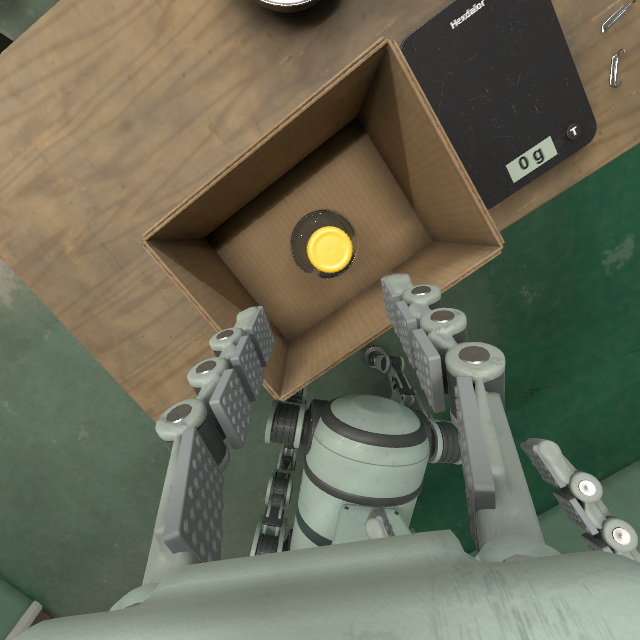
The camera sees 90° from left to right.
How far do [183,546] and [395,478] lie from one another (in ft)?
2.060

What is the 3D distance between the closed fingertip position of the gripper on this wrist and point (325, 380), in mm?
1192

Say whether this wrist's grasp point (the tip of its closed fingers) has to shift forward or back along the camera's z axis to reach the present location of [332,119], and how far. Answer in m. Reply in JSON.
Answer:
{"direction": "forward", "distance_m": 0.175}

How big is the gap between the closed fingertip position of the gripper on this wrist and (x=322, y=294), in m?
0.299

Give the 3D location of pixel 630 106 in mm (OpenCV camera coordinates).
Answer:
(388, -267, 401)

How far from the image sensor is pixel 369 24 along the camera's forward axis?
368 millimetres

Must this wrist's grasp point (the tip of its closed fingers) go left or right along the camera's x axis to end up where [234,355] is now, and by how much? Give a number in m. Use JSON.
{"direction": "left", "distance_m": 0.036}

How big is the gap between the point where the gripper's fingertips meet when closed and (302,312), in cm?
30.4

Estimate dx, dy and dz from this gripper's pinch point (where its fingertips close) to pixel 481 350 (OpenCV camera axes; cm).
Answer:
(4.1, 0.5, -6.2)

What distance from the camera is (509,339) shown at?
129.7cm

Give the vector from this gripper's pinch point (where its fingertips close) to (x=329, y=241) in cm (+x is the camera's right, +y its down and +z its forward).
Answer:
(0.4, -5.6, 6.6)

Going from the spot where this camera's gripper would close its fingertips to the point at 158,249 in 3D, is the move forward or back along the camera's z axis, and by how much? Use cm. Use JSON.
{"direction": "forward", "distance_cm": 13.0}

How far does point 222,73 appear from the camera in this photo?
376 mm

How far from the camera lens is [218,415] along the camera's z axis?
103 mm

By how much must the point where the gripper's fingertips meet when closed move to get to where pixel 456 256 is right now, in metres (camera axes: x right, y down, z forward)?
(0.136, -0.068, 0.177)

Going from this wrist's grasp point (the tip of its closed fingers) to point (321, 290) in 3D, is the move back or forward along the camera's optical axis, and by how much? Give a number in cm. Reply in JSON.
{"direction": "forward", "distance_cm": 29.5}

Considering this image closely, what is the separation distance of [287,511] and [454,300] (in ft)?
3.938

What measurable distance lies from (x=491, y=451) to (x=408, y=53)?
17.62 inches

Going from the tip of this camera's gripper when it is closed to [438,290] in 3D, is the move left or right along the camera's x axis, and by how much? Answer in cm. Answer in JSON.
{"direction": "right", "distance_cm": 4.4}

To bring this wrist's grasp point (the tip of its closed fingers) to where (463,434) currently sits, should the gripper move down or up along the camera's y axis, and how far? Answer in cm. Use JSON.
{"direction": "down", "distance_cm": 2.2}
